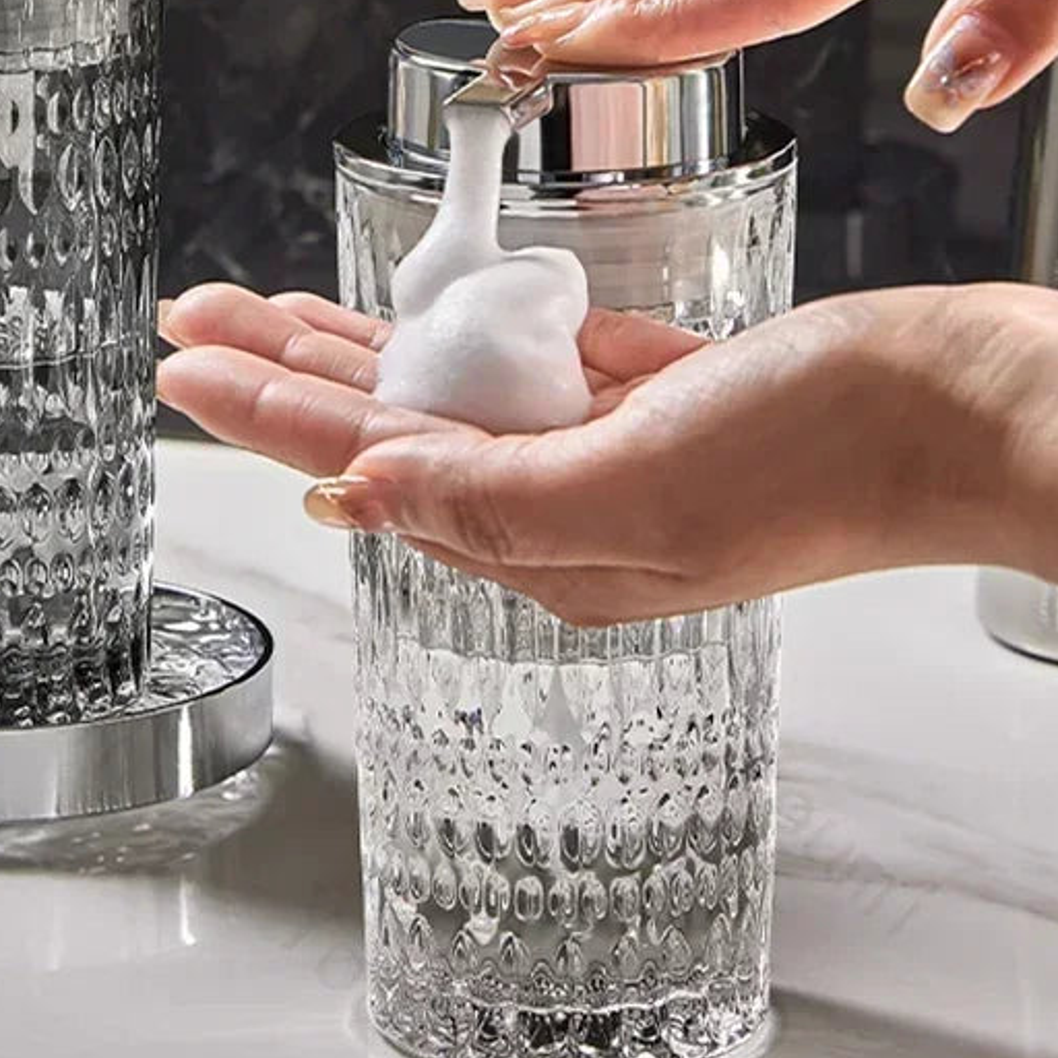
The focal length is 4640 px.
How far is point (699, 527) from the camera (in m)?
0.712
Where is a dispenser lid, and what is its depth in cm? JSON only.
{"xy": [569, 106], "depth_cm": 79.0}
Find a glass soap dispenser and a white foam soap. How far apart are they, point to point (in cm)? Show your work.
Glass soap dispenser: pixel (534, 713), depth: about 79.9 cm
White foam soap: pixel (486, 304), depth: about 77.4 cm
Gap across the image: about 7.1 cm
Depth gap = 79.9 - 77.4 = 2.5 cm
Total distance = sqrt(gap across the image^2 + depth gap^2) = sqrt(7.1^2 + 2.5^2) = 7.5 cm
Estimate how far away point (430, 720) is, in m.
0.810
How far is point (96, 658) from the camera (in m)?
0.929
